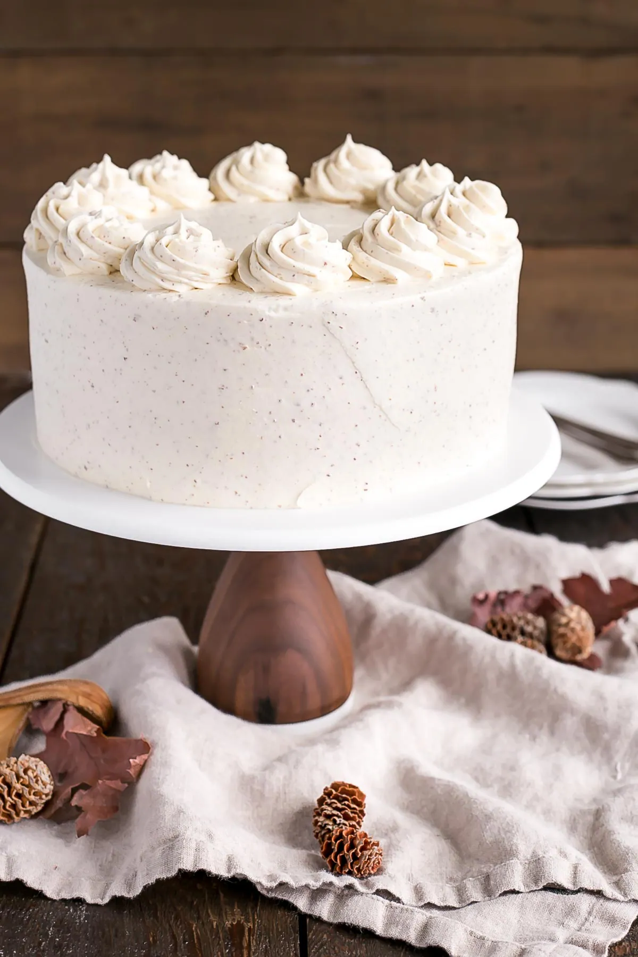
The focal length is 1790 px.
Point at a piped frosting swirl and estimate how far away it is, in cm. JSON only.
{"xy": [178, 259], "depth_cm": 76.5}
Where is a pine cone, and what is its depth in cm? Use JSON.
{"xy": [337, 808], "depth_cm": 76.1}
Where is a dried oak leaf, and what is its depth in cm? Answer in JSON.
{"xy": [85, 764], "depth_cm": 80.1}
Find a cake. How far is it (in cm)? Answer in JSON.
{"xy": [271, 328], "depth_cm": 75.8}
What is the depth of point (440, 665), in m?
0.893
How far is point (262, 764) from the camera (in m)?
0.814
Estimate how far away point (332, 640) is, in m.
0.867
